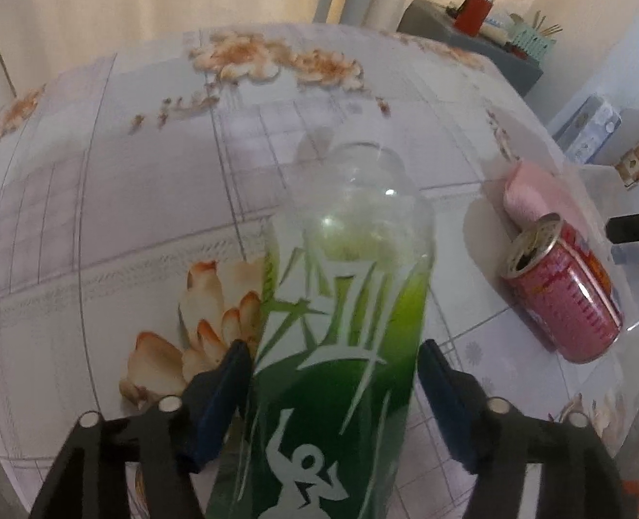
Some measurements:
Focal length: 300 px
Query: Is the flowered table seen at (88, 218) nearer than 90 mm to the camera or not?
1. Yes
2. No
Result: 2. No
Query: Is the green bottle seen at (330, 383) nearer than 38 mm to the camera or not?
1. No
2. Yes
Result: 1. No
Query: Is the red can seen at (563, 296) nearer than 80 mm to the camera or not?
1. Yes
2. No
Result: 2. No
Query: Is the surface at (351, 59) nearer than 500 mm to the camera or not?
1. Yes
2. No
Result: 1. Yes
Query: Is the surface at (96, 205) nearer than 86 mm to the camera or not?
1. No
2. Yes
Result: 1. No
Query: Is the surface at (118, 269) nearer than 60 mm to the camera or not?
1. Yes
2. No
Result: 2. No
